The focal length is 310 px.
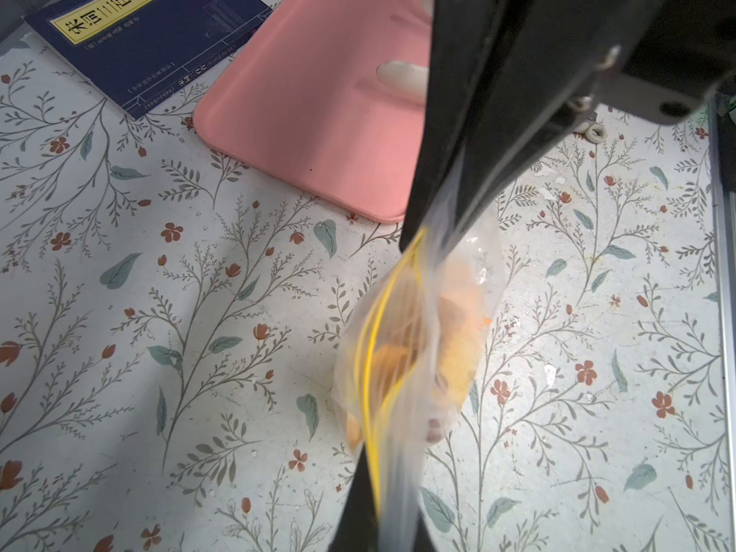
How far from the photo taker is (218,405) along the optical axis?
217mm

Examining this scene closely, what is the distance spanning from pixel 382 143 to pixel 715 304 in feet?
1.082

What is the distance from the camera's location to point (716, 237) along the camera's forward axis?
28.8cm

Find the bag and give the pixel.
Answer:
(415, 335)

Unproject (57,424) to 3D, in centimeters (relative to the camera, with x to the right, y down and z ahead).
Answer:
(-20.2, 9.1, 20.8)

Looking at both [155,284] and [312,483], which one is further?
[155,284]

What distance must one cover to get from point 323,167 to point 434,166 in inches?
8.53

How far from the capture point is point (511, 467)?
213 mm

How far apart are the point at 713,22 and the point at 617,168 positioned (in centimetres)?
28.4

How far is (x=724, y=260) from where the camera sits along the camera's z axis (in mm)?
280

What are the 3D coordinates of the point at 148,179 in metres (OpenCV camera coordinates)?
(-0.188, -0.078, 0.272)

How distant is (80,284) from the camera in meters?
0.239

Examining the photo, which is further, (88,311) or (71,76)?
(71,76)

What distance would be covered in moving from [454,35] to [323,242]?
0.200 m

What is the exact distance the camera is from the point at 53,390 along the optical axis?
0.706 feet

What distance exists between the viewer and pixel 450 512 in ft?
0.665

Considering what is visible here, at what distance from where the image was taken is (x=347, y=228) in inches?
10.54

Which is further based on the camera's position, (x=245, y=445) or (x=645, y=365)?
(x=645, y=365)
